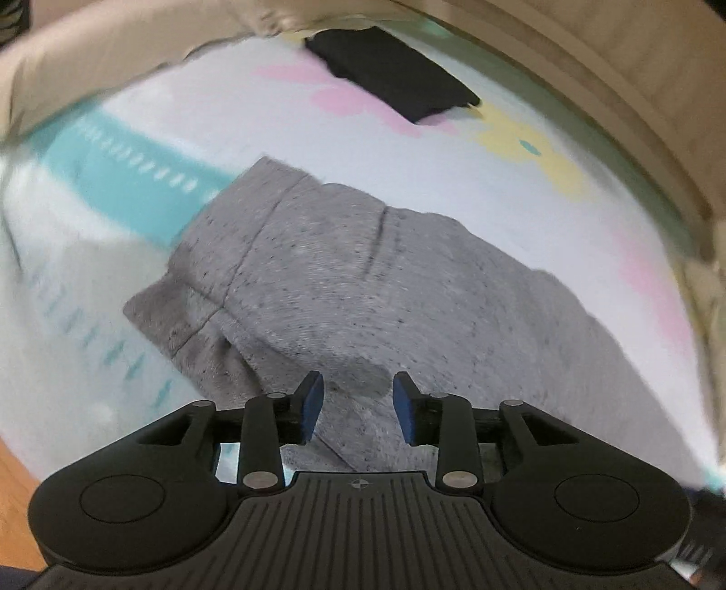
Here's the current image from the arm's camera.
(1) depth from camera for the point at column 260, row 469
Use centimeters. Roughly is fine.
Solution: 6cm
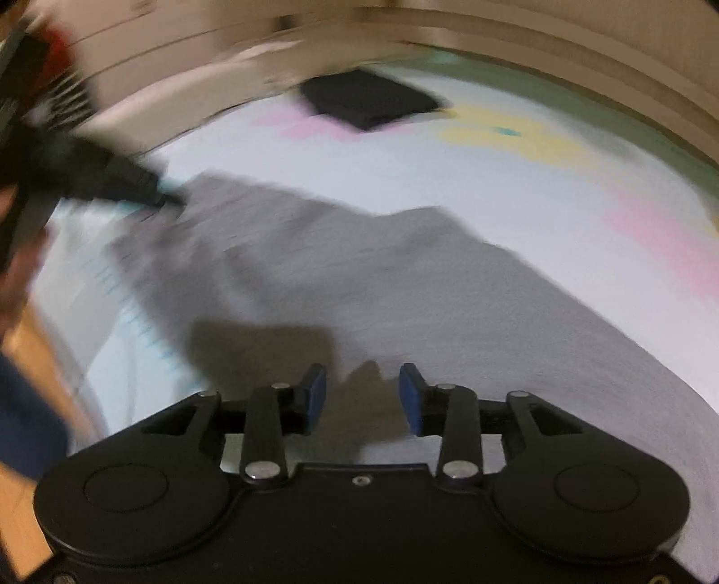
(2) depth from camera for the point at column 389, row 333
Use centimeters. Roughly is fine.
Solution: 25cm
